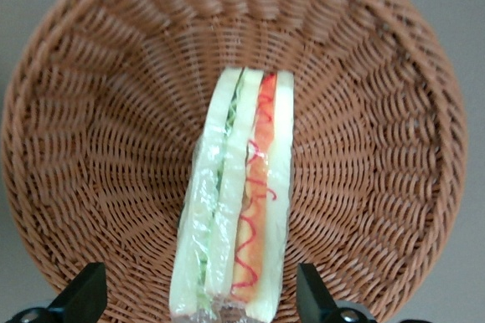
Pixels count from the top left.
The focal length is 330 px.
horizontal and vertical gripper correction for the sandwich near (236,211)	right: 16 mm and up: 29 mm
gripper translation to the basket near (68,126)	left: 101 mm, up: 68 mm and forward: 79 mm
